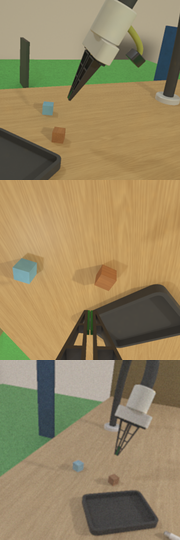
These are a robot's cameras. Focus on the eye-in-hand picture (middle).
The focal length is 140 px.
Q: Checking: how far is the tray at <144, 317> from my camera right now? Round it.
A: about 29 cm
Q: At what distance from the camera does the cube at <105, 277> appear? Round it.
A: about 21 cm
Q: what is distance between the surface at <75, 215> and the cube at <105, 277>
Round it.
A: about 10 cm
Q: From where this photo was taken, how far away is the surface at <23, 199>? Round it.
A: about 19 cm
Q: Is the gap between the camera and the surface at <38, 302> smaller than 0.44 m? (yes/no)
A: yes
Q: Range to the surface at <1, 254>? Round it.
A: about 25 cm
